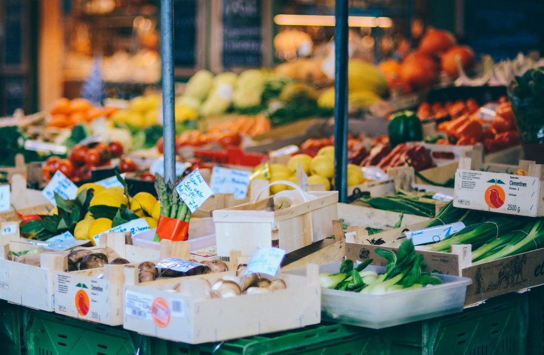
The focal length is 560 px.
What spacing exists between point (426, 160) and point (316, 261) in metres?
1.73

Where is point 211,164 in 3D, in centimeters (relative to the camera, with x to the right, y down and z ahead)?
(-47, -10, 440)

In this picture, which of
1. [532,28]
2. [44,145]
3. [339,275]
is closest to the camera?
[339,275]

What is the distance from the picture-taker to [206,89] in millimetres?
7453

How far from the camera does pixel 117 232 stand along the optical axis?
2.58 meters

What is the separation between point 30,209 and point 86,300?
1732mm

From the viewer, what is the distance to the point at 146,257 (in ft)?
8.14

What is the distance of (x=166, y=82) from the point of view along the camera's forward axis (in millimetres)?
2762

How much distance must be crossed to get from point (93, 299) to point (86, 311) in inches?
2.5

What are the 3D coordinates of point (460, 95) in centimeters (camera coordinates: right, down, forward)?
(191, -83, 571)

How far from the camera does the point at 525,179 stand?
7.91 ft

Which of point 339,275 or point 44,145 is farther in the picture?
point 44,145

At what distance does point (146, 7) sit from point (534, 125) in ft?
27.2

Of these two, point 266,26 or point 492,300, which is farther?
point 266,26

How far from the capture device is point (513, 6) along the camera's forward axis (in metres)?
8.26

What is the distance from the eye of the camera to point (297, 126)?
541 centimetres

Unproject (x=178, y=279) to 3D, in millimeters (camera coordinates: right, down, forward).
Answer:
(-342, 373, 2061)

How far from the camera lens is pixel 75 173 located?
4383mm

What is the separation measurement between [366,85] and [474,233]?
406cm

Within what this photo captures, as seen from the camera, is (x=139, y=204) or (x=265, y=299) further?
(x=139, y=204)

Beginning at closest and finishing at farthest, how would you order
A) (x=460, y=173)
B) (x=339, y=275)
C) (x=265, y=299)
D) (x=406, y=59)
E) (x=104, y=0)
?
1. (x=265, y=299)
2. (x=339, y=275)
3. (x=460, y=173)
4. (x=406, y=59)
5. (x=104, y=0)

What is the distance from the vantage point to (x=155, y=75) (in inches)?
370

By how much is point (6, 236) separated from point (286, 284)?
5.22ft
